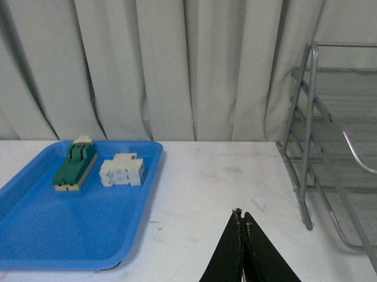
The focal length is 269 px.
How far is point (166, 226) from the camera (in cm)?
45.0
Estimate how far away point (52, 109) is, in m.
0.63
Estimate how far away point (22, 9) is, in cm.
50.2
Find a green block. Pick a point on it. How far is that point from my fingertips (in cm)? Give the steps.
Where the fingertips would meet: pixel (236, 211), depth ≈ 10.2 cm
Green block: pixel (74, 167), depth ≈ 53.8 cm
Forward = object depth − fingertip depth = 53.8 − 10.2 = 43.6 cm
Right of the fingertips ≈ -28.9 cm
Down from the fingertips ≈ 0.4 cm
Total distance = √(forward² + right² + down²) = √(43.6² + (-28.9)² + 0.4²) = 52.3 cm
